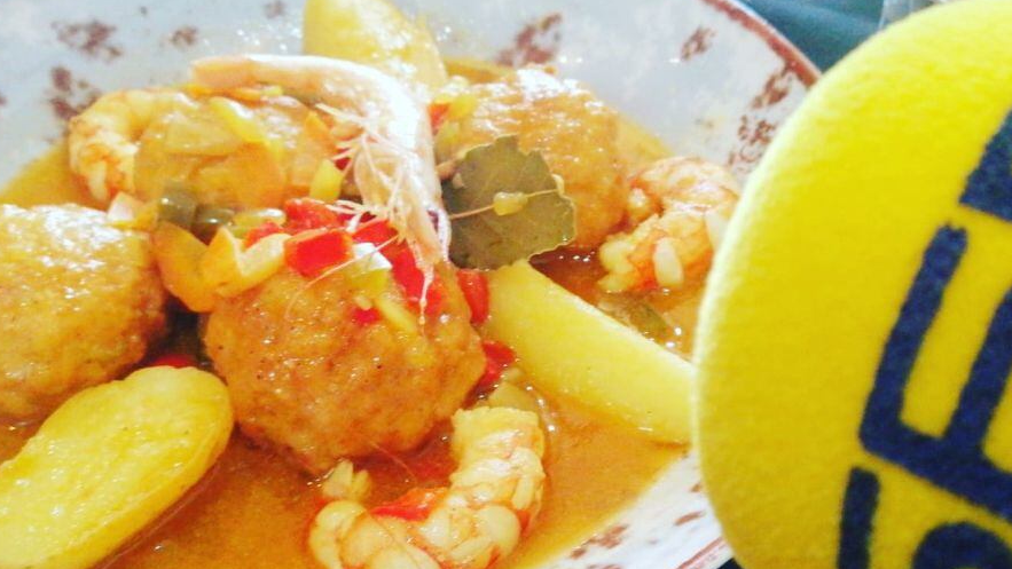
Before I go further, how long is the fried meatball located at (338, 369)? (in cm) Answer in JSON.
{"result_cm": 5.7}

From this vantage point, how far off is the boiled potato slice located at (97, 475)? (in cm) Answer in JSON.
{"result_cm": 34.5}

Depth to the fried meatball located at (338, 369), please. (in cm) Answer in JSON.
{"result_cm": 35.1}

